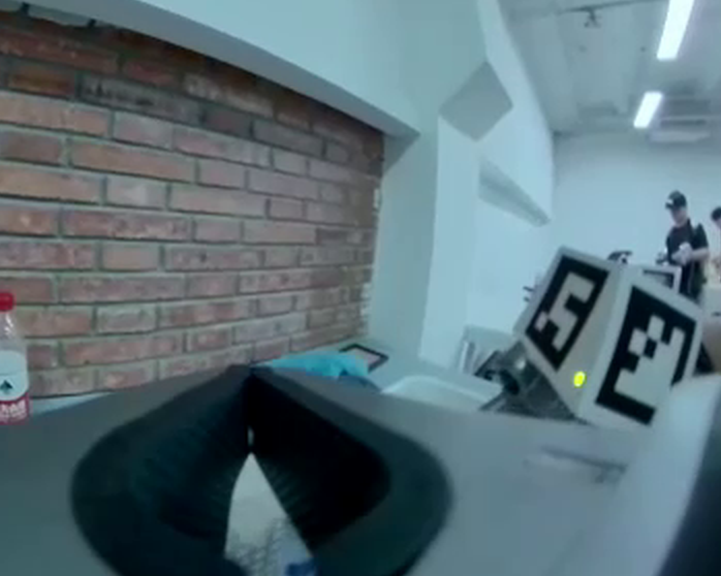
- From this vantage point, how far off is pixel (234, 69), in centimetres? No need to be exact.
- About 51 cm.
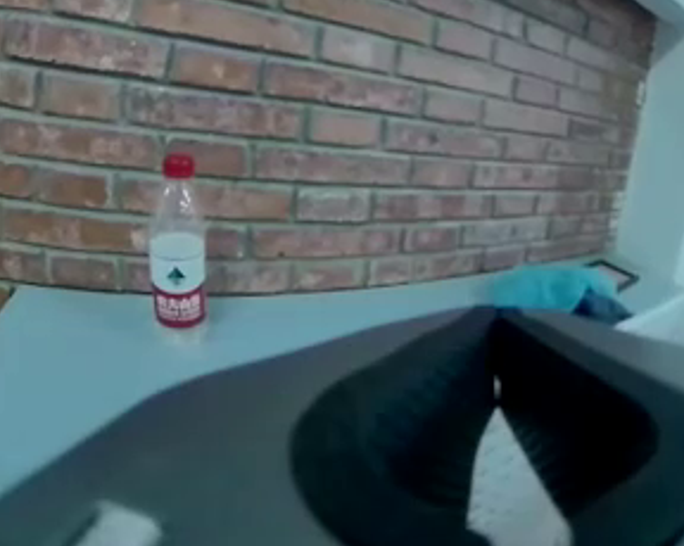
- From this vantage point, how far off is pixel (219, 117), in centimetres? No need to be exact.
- About 47 cm.
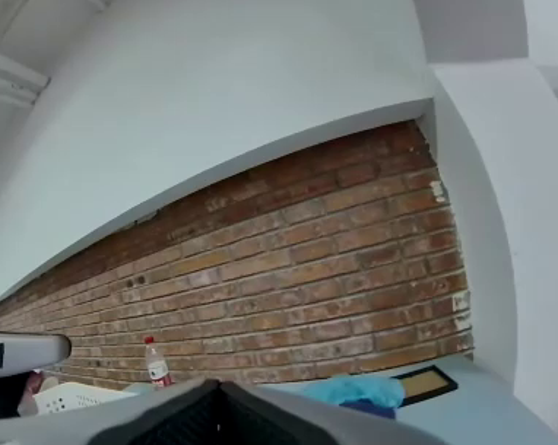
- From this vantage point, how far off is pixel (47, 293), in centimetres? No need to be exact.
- About 84 cm.
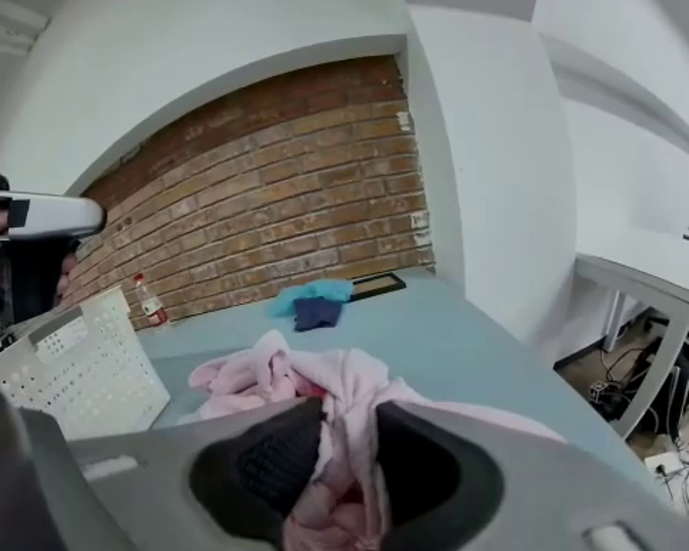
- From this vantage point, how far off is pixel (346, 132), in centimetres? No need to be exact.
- About 59 cm.
